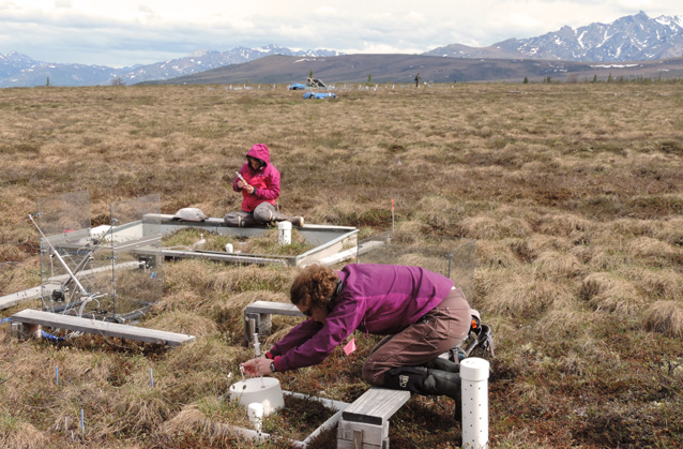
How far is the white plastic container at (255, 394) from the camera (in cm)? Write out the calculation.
Edge pixels: (228, 395), (283, 395)
Physical span ≈ 37.8 cm
Apparent span = 283 - 228 = 55 px
Focal length ≈ 600 px
Distance from the camera = focal length · physical span / apparent span = 600 · 37.8 / 55 = 412.4 cm
